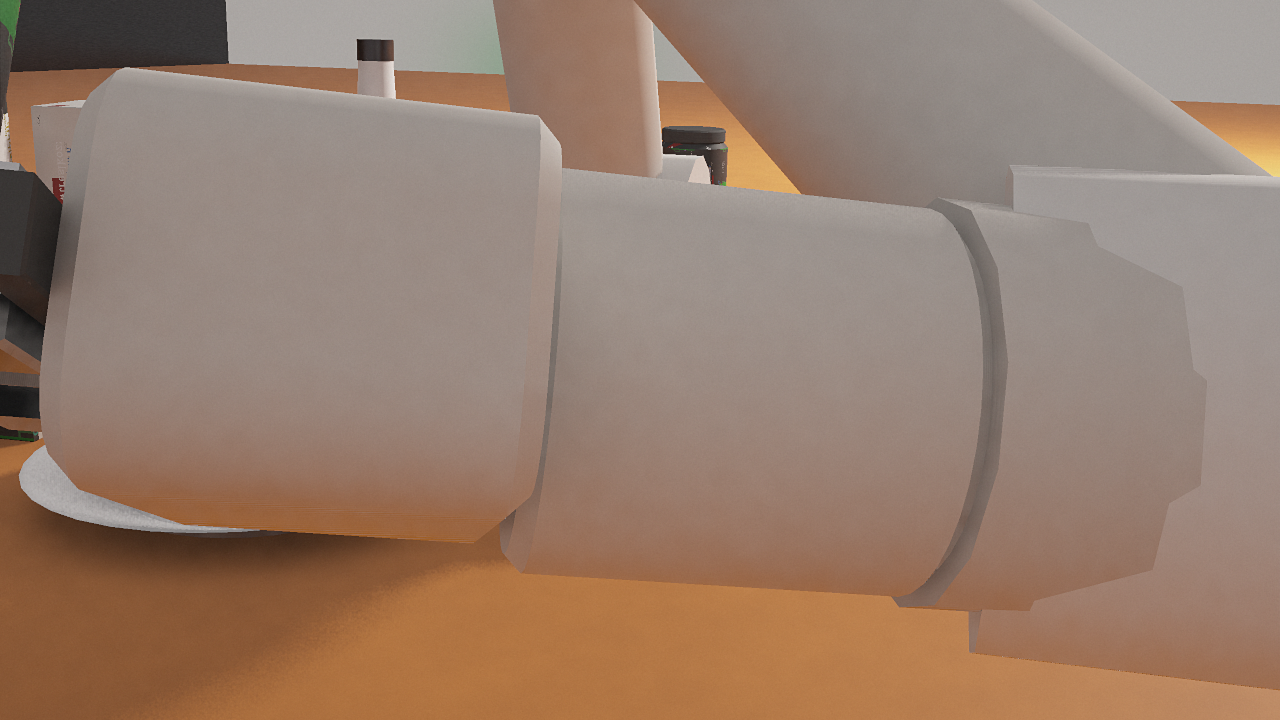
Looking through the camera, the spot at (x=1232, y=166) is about 25.7 cm away.
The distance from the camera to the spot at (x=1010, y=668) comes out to 54.6 cm.
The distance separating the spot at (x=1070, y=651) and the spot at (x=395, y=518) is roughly 12.2 cm.
